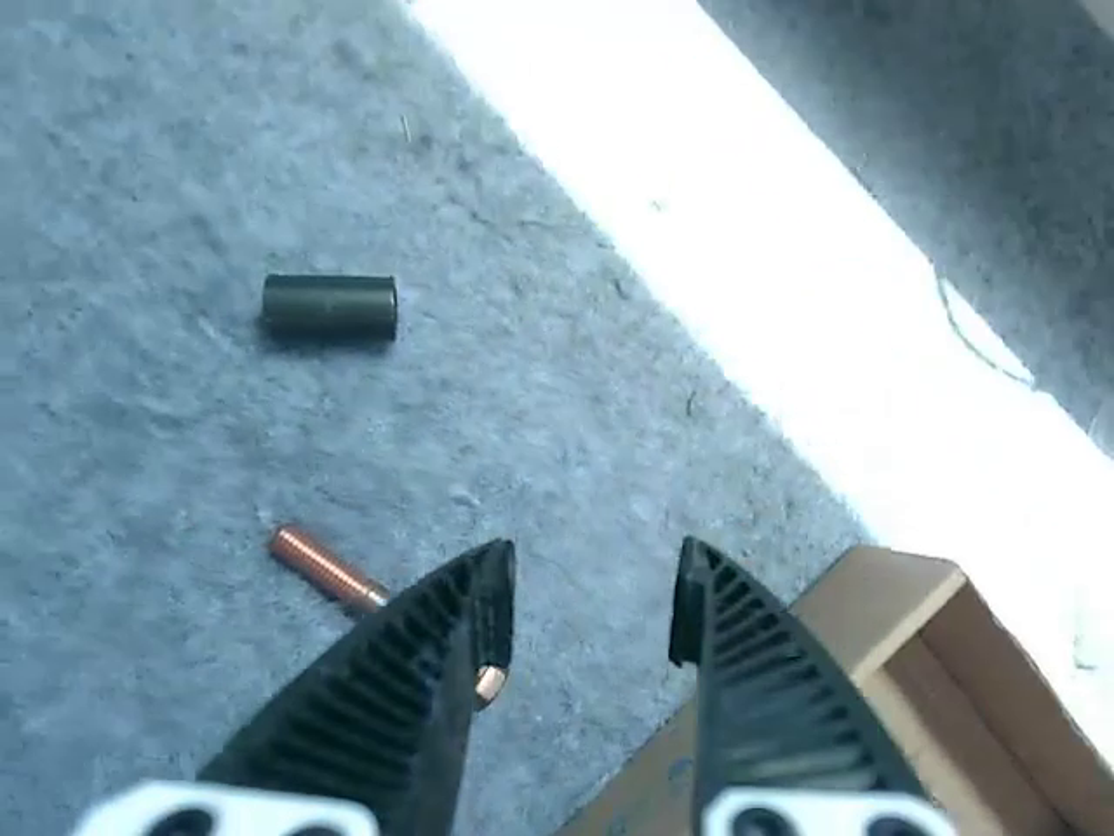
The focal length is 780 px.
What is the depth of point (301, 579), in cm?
22.0
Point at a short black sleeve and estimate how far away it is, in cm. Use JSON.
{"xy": [328, 309], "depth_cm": 21.2}
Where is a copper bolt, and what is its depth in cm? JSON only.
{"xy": [333, 572], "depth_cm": 21.6}
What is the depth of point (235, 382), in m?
0.219
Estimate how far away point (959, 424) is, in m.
0.268
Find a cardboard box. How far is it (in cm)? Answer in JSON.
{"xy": [888, 610], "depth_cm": 21.1}
